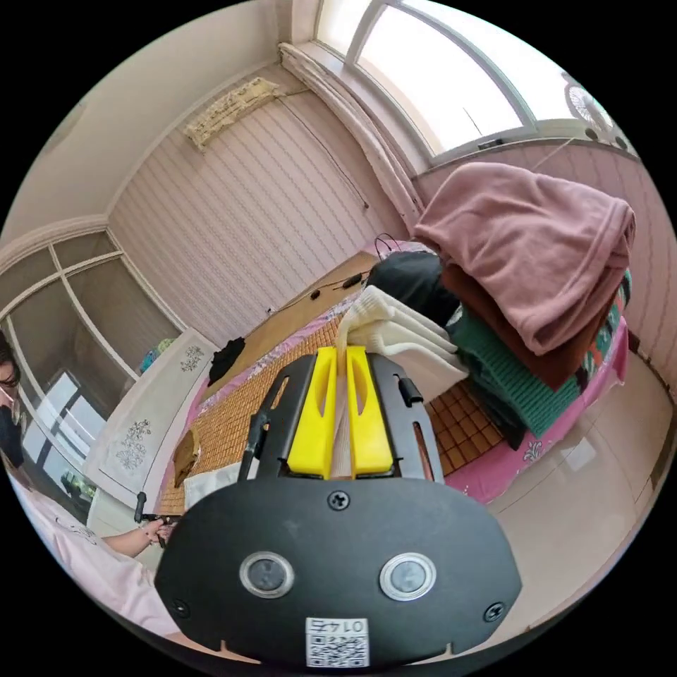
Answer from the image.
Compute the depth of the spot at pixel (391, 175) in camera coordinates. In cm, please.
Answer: About 126 centimeters.
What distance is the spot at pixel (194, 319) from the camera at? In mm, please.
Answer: About 1972 millimeters.
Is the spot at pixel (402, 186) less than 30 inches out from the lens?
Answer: No.
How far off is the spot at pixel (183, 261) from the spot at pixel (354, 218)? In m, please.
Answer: About 1.89 meters.
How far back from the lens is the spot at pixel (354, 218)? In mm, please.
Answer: About 1744 millimeters.
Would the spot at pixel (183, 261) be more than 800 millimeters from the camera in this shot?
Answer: Yes.
